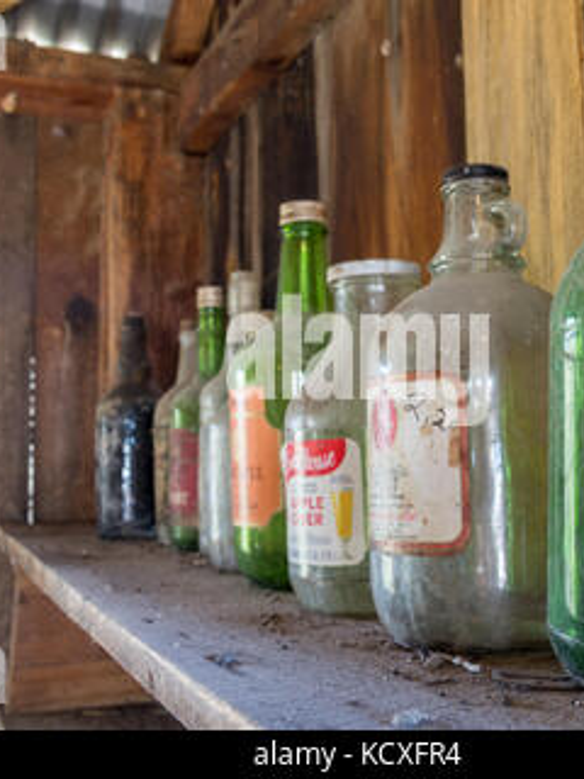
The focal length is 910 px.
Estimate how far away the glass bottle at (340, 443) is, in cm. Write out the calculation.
Endpoints: (367, 259), (316, 611)
Real span ≈ 27.3 cm
Span in the image = sqrt((367 - 316)^2 + (611 - 259)^2) = 356 px
Distance from the camera = focal length * real span / span in the image = 910 * 27.3 / 356 = 69.8 cm
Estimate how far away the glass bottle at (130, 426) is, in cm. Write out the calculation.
Endpoints: (127, 313), (123, 538)
Real span ≈ 36.3 cm
Span in the image = sqrt((127 - 123)^2 + (538 - 313)^2) = 225 px
Distance from the camera = focal length * real span / span in the image = 910 * 36.3 / 225 = 146.8 cm
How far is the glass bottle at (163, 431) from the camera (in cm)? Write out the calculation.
Endpoints: (190, 320), (157, 540)
Real span ≈ 32.7 cm
Span in the image = sqrt((190 - 157)^2 + (540 - 320)^2) = 222 px
Distance from the camera = focal length * real span / span in the image = 910 * 32.7 / 222 = 134.0 cm
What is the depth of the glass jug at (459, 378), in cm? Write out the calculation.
Endpoints: (462, 165), (459, 649)
Real span ≈ 29.1 cm
Span in the image = sqrt((462 - 459)^2 + (649 - 165)^2) = 484 px
Distance from the camera = focal length * real span / span in the image = 910 * 29.1 / 484 = 54.7 cm
